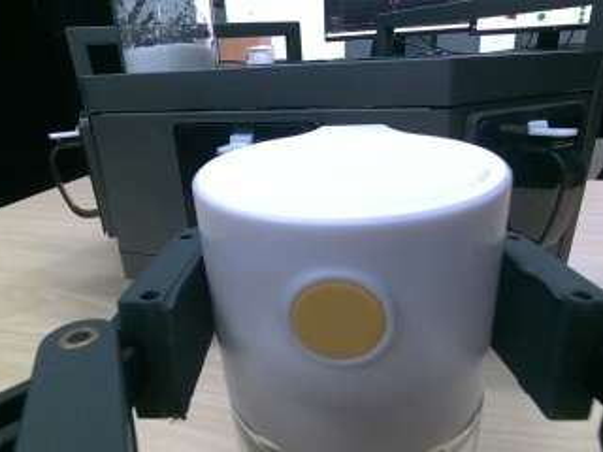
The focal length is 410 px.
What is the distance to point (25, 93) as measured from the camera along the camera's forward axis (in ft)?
4.457

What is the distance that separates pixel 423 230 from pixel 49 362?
0.193 feet

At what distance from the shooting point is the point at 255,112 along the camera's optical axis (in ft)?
0.765

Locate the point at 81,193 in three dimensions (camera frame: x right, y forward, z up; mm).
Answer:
(-308, 578, 46)

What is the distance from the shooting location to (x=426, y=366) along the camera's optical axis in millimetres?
70

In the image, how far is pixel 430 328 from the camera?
0.220ft

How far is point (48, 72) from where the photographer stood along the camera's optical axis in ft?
4.674

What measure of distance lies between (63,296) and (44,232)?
161 millimetres

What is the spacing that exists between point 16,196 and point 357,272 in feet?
5.251

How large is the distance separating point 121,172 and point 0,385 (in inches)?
5.79

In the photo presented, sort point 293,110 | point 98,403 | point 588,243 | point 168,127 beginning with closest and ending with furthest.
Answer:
1. point 98,403
2. point 293,110
3. point 168,127
4. point 588,243

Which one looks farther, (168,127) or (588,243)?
(588,243)

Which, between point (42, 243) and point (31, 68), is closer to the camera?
point (42, 243)

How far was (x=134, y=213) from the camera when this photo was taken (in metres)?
0.301

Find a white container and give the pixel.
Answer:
(353, 283)

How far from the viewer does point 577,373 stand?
6.9cm

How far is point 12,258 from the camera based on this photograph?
1.253ft

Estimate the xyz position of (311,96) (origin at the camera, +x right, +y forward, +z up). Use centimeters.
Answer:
(0.6, 21.9, 6.9)
